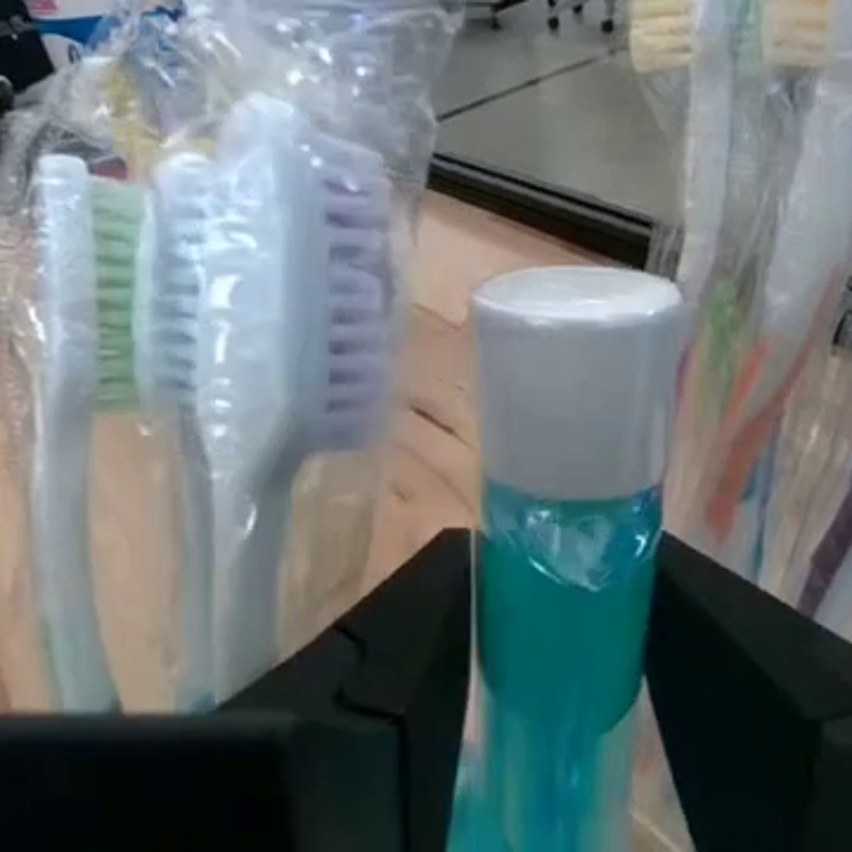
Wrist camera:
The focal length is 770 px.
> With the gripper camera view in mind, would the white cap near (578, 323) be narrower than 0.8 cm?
no
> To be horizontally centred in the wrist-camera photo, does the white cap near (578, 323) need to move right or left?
left
